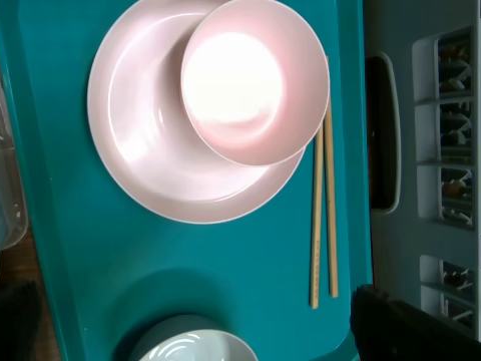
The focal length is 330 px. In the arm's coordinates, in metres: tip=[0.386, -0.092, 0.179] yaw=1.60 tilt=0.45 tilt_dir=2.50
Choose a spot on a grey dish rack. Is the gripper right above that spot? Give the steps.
Grey dish rack: at (442, 105)
Spot straight below the gripper: (135, 203)
Offset right in the image ~ 0.243 m
Offset up in the image ~ 0.079 m
Image right, in the arm's axes = (cos(yaw), sin(yaw)) = (cos(1.60), sin(1.60)) = (-0.029, 1.000)
Image up, in the arm's axes = (-sin(yaw), cos(yaw)) = (-1.000, -0.029)
Move = offset right * image right + offset up * image up = 0.243 * (-0.029, 1.000) + 0.079 * (-1.000, -0.029) = (-0.086, 0.241) m
Goal = tip + move = (0.386, -0.092) + (-0.086, 0.241) = (0.300, 0.149) m
Distance to move = sqrt((-0.086)**2 + 0.241**2) = 0.256 m
Lined up (within 0.02 m)? 0.256 >= 0.02, so no
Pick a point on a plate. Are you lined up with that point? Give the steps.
Plate: at (197, 189)
Spot straight below the gripper: (135, 203)
Offset right in the image ~ 0.054 m
Offset up in the image ~ 0.008 m
Image right, in the arm's axes = (cos(yaw), sin(yaw)) = (cos(1.60), sin(1.60)) = (-0.029, 1.000)
Image up, in the arm's axes = (-sin(yaw), cos(yaw)) = (-1.000, -0.029)
Move = offset right * image right + offset up * image up = 0.054 * (-0.029, 1.000) + 0.008 * (-1.000, -0.029) = (-0.010, 0.054) m
Goal = tip + move = (0.386, -0.092) + (-0.010, 0.054) = (0.376, -0.038) m
Distance to move = sqrt((-0.010)**2 + 0.054**2) = 0.055 m
Lined up (within 0.02 m)? 0.055 >= 0.02, so no
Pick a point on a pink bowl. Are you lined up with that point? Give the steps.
Pink bowl: at (255, 78)
Spot straight below the gripper: (135, 203)
Offset right in the image ~ 0.104 m
Offset up in the image ~ 0.102 m
Image right, in the arm's axes = (cos(yaw), sin(yaw)) = (cos(1.60), sin(1.60)) = (-0.029, 1.000)
Image up, in the arm's axes = (-sin(yaw), cos(yaw)) = (-1.000, -0.029)
Move = offset right * image right + offset up * image up = 0.104 * (-0.029, 1.000) + 0.102 * (-1.000, -0.029) = (-0.105, 0.101) m
Goal = tip + move = (0.386, -0.092) + (-0.105, 0.101) = (0.281, 0.009) m
Distance to move = sqrt((-0.105)**2 + 0.101**2) = 0.146 m
Lined up (within 0.02 m)? 0.146 >= 0.02, so no
